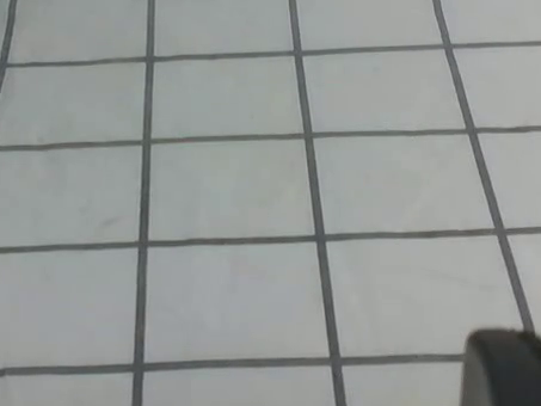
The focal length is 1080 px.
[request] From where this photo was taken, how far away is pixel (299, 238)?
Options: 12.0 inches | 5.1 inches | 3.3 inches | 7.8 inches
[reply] 12.0 inches
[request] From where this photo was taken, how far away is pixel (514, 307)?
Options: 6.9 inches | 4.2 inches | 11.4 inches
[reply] 11.4 inches
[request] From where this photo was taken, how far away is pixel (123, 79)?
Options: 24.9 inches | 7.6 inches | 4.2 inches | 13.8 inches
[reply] 13.8 inches
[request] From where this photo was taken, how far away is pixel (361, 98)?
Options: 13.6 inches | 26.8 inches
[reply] 13.6 inches
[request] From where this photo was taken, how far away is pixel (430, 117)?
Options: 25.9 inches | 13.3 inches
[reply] 13.3 inches
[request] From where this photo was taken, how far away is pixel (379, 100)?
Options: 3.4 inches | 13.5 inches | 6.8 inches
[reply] 13.5 inches
